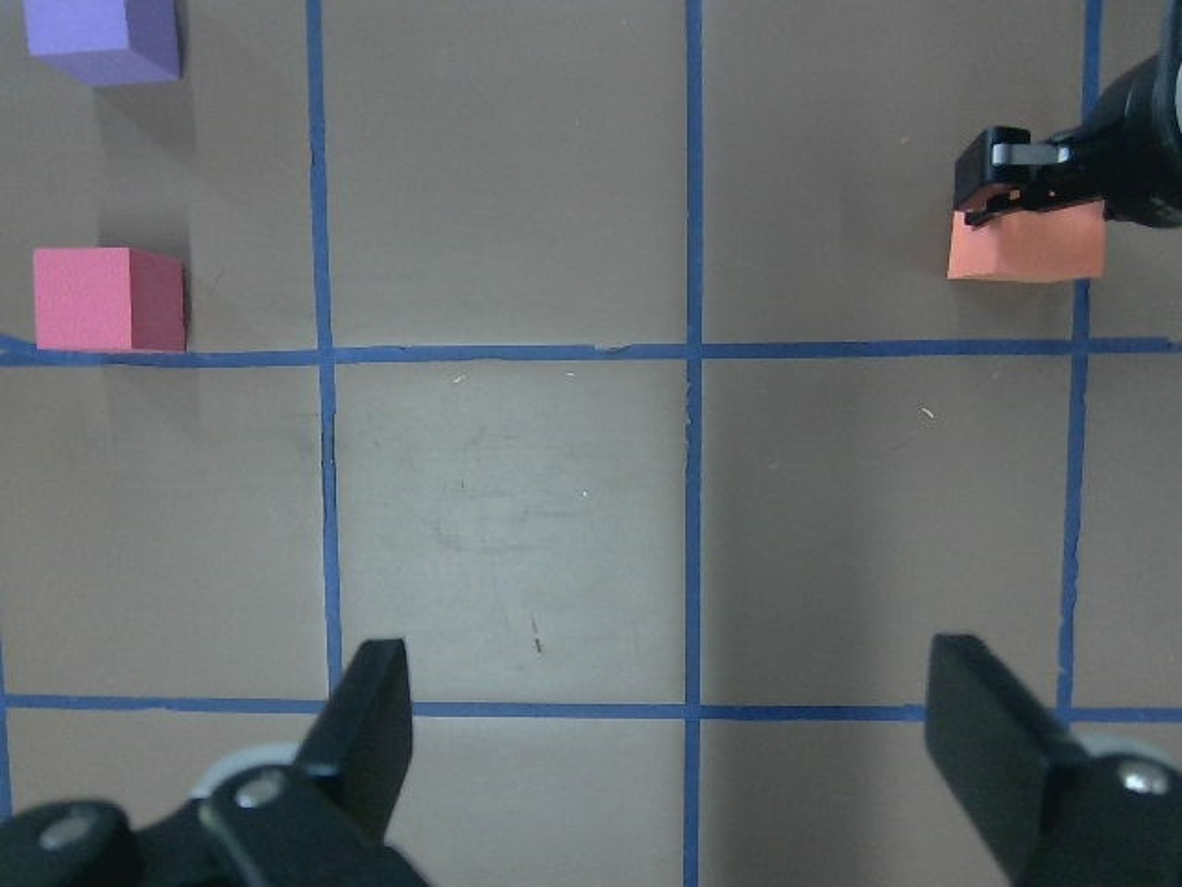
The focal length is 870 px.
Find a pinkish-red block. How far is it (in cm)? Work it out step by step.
Position in the image: (104, 296)
Edges: (108, 248), (108, 350)
Span in the image = 350 − 248 = 102 px
True span ≈ 6.0 cm
Distance = focal length × true span / span in the image = 870 × 6.0 / 102 = 51.2 cm
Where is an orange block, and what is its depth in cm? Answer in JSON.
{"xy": [1027, 248], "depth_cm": 47.7}
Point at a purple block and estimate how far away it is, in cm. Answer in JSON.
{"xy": [104, 41], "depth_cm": 50.1}
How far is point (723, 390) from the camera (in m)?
0.553
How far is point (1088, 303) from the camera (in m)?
0.537
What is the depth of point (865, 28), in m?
0.530
